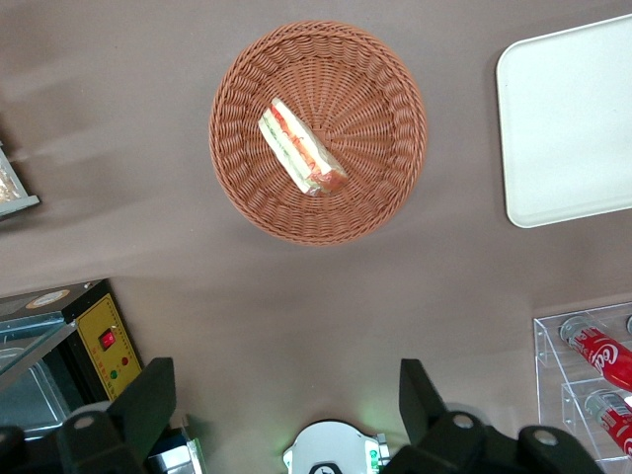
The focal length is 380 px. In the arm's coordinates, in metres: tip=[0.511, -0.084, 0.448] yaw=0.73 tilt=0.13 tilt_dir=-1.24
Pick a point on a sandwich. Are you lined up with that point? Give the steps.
Sandwich: pixel (301, 148)
Spot straight below the gripper: (323, 196)
Offset right in the picture ≈ -0.023 m
Offset up in the picture ≈ 0.074 m
Picture right, in the arm's axes = (cos(yaw), sin(yaw)) = (cos(0.73), sin(0.73)) = (0.745, 0.667)
Picture up, in the arm's axes = (-sin(yaw), cos(yaw)) = (-0.667, 0.745)
Move = offset right × picture right + offset up × picture up = -0.023 × (0.745, 0.667) + 0.074 × (-0.667, 0.745) = (-0.066, 0.040) m
New position = tip + move = (0.511, -0.084) + (-0.066, 0.040) = (0.445, -0.044) m
Distance to move = √((-0.066)² + 0.040²) = 0.077 m
Lined up (within 0.02 m)? 0.077 ≥ 0.02, so no
